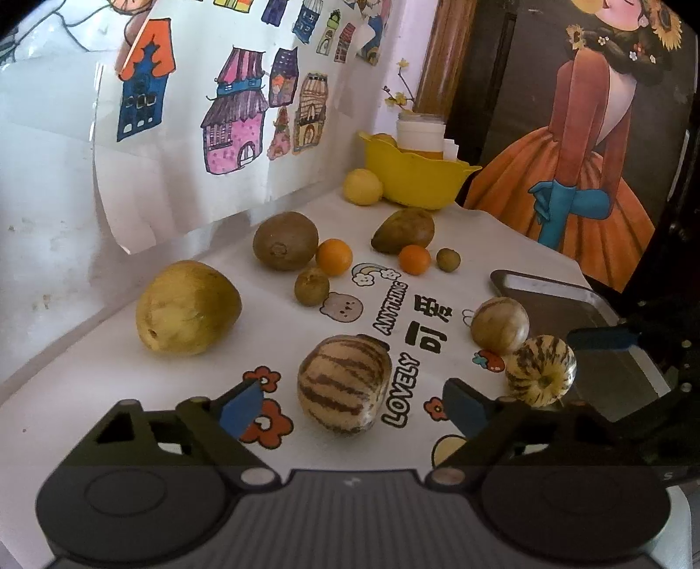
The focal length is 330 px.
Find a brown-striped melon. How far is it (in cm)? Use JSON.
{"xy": [344, 385], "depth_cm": 14.2}
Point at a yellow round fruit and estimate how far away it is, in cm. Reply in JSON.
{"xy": [362, 186], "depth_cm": 46.5}
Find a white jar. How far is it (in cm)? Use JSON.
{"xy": [421, 131], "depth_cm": 46.3}
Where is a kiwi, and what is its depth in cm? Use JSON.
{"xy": [285, 240], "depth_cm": 26.1}
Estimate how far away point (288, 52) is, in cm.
23.8
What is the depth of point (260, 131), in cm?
26.6
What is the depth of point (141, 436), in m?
0.065
